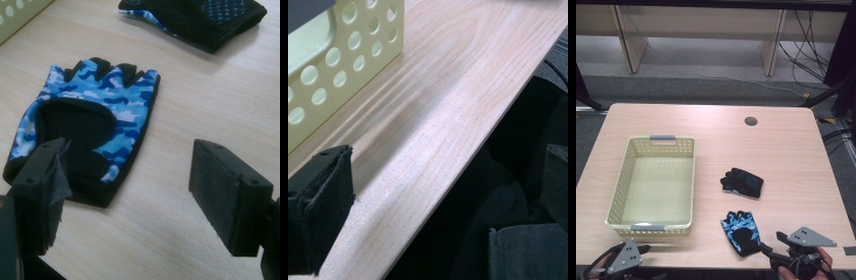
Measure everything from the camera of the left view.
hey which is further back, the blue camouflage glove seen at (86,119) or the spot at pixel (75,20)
spot at pixel (75,20)
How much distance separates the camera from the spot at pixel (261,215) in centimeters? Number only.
7.6
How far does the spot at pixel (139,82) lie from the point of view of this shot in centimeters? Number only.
19.2
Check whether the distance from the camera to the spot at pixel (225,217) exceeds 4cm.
yes
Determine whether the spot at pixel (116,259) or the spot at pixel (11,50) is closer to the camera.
spot at pixel (116,259)
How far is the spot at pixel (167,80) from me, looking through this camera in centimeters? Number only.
20.7
